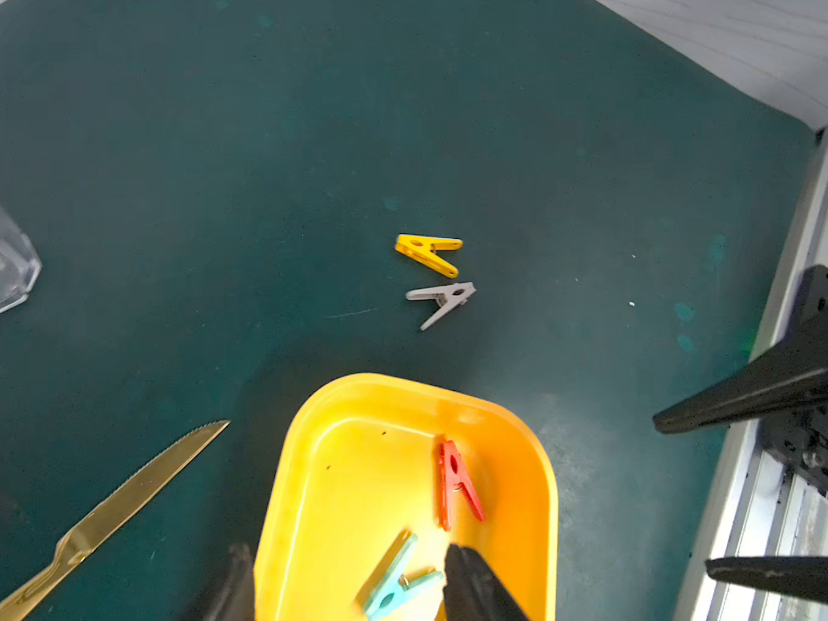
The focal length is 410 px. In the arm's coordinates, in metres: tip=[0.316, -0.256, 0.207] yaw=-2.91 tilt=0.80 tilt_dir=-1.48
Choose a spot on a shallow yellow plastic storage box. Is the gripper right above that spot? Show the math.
Shallow yellow plastic storage box: pixel (355, 491)
Spot straight below the gripper: (314, 518)
Gap right in the picture ≈ 0.027 m
Gap up in the picture ≈ 0.016 m
Picture right, in the arm's axes = (cos(yaw), sin(yaw)) = (cos(-2.91), sin(-2.91)) = (-0.973, -0.230)
Picture up, in the arm's axes = (-sin(yaw), cos(yaw)) = (0.230, -0.973)
Move = gap right × picture right + gap up × picture up = 0.027 × (-0.973, -0.230) + 0.016 × (0.230, -0.973) = (-0.023, -0.022) m
Goal = tip + move = (0.316, -0.256) + (-0.023, -0.022) = (0.293, -0.278) m
Length of the move = √((-0.023)² + (-0.022)²) = 0.032 m
Lined up (within 0.02 m)? 0.032 ≥ 0.02, so no
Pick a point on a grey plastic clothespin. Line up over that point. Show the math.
Grey plastic clothespin: pixel (452, 295)
Spot straight below the gripper: (314, 518)
Gap right in the picture ≈ 0.105 m
Gap up in the picture ≈ 0.156 m
Picture right, in the arm's axes = (cos(yaw), sin(yaw)) = (cos(-2.91), sin(-2.91)) = (-0.973, -0.230)
Picture up, in the arm's axes = (-sin(yaw), cos(yaw)) = (0.230, -0.973)
Move = gap right × picture right + gap up × picture up = 0.105 × (-0.973, -0.230) + 0.156 × (0.230, -0.973) = (-0.066, -0.176) m
Goal = tip + move = (0.316, -0.256) + (-0.066, -0.176) = (0.250, -0.432) m
Length of the move = √((-0.066)² + (-0.176)²) = 0.188 m
Lined up to begin with (within 0.02 m)? 0.188 ≥ 0.02, so no
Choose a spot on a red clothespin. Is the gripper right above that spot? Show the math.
Red clothespin: pixel (456, 480)
Spot straight below the gripper: (314, 518)
Gap right in the picture ≈ 0.098 m
Gap up in the picture ≈ 0.023 m
Picture right, in the arm's axes = (cos(yaw), sin(yaw)) = (cos(-2.91), sin(-2.91)) = (-0.973, -0.230)
Picture up, in the arm's axes = (-sin(yaw), cos(yaw)) = (0.230, -0.973)
Move = gap right × picture right + gap up × picture up = 0.098 × (-0.973, -0.230) + 0.023 × (0.230, -0.973) = (-0.090, -0.045) m
Goal = tip + move = (0.316, -0.256) + (-0.090, -0.045) = (0.226, -0.301) m
Length of the move = √((-0.090)² + (-0.045)²) = 0.101 m
Lined up (within 0.02 m)? 0.101 ≥ 0.02, so no
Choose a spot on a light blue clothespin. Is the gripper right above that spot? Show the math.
Light blue clothespin: pixel (391, 595)
Spot straight below the gripper: (314, 518)
Gap right in the picture ≈ 0.051 m
Gap up in the picture ≈ -0.044 m
Picture right, in the arm's axes = (cos(yaw), sin(yaw)) = (cos(-2.91), sin(-2.91)) = (-0.973, -0.230)
Picture up, in the arm's axes = (-sin(yaw), cos(yaw)) = (0.230, -0.973)
Move = gap right × picture right + gap up × picture up = 0.051 × (-0.973, -0.230) + (-0.044) × (0.230, -0.973) = (-0.060, 0.031) m
Goal = tip + move = (0.316, -0.256) + (-0.060, 0.031) = (0.256, -0.225) m
Length of the move = √((-0.060)² + 0.031²) = 0.068 m
Lined up (within 0.02 m)? 0.068 ≥ 0.02, so no
